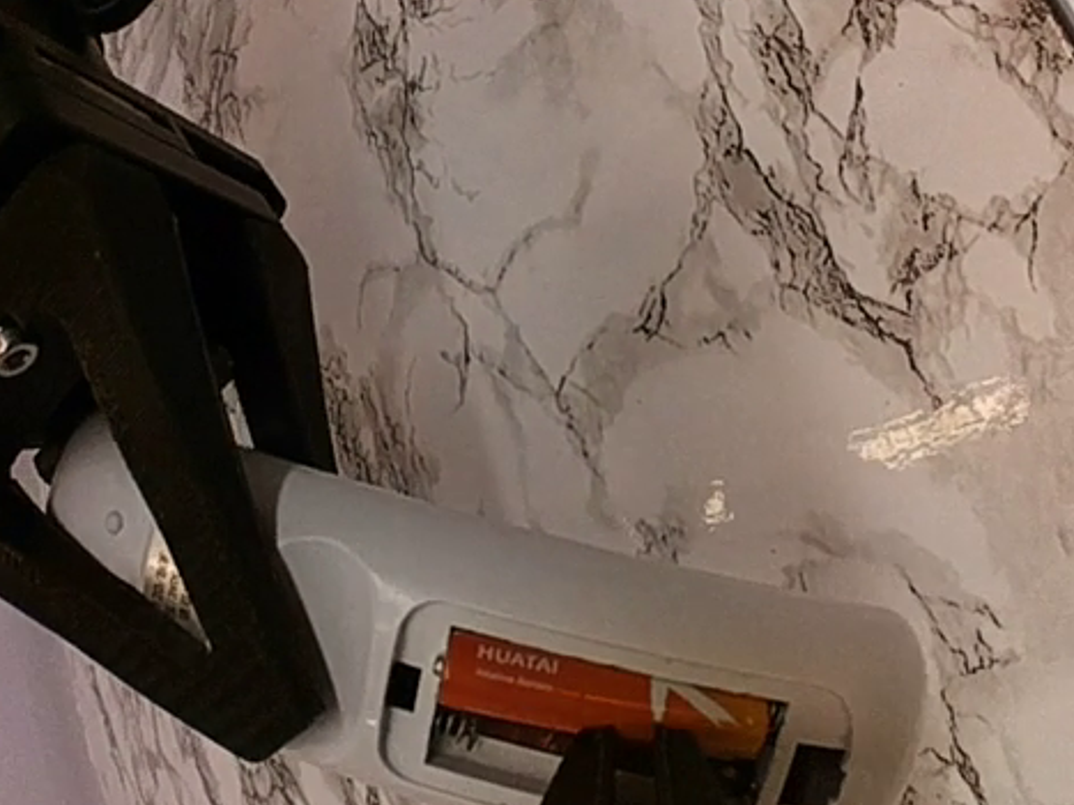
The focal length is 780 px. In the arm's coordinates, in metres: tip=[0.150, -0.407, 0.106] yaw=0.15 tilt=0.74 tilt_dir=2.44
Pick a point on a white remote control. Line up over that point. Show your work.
White remote control: at (569, 596)
Spot straight below the gripper: (636, 761)
Offset right in the picture ≈ -0.008 m
Offset up in the picture ≈ 0.023 m
Picture right, in the arm's axes = (cos(yaw), sin(yaw)) = (cos(0.15), sin(0.15)) = (0.989, 0.149)
Picture up, in the arm's axes = (-sin(yaw), cos(yaw)) = (-0.149, 0.989)
Move = offset right × picture right + offset up × picture up = -0.008 × (0.989, 0.149) + 0.023 × (-0.149, 0.989) = (-0.011, 0.022) m
Goal = tip + move = (0.150, -0.407) + (-0.011, 0.022) = (0.139, -0.385) m
Length of the move = √((-0.011)² + 0.022²) = 0.025 m
Already lined up (within 0.02 m)? 0.025 ≥ 0.02, so no
